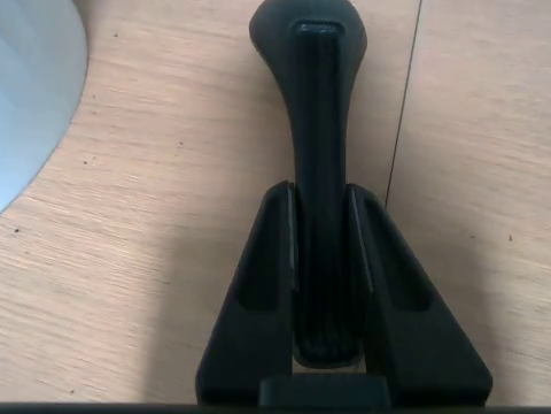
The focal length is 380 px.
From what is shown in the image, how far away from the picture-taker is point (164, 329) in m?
0.14

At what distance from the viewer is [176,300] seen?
142 millimetres

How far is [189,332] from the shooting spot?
5.37 inches

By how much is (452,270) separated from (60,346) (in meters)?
0.15

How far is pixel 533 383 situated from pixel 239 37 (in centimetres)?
17.8

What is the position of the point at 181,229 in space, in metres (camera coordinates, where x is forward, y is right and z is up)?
(0.151, -0.037, -0.009)

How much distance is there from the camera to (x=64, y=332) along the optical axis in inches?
5.48

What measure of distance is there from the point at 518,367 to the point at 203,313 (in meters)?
0.11

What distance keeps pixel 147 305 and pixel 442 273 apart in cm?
11.1

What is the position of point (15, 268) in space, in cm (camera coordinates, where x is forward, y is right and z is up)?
(15.0, -10.1, -2.4)

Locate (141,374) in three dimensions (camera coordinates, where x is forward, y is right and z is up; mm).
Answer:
(131, -46, -57)

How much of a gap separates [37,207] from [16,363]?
2.33 inches

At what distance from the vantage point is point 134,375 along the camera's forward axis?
131 mm

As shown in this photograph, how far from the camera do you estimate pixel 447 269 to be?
13.9 cm

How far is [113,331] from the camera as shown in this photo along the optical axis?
0.454 ft

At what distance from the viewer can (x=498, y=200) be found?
144 millimetres

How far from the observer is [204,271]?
5.71 inches

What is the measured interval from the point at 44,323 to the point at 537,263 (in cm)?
18.4
